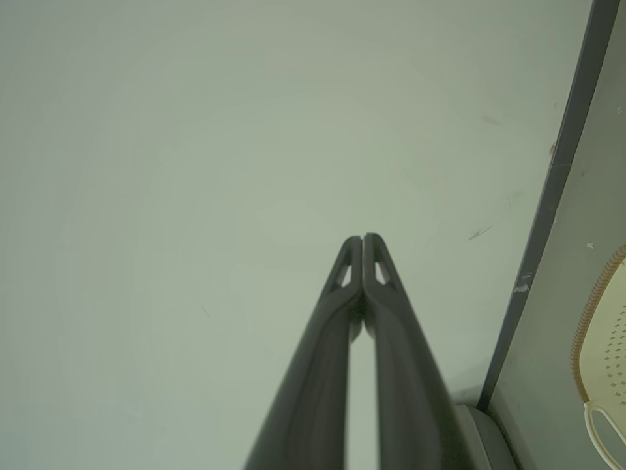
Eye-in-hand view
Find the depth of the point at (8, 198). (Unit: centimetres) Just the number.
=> 56.1
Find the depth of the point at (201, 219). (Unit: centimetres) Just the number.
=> 60.5
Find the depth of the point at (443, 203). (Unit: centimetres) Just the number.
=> 60.9
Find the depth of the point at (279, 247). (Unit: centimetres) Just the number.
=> 65.4
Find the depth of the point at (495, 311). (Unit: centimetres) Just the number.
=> 81.7
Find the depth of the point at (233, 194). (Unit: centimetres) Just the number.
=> 57.9
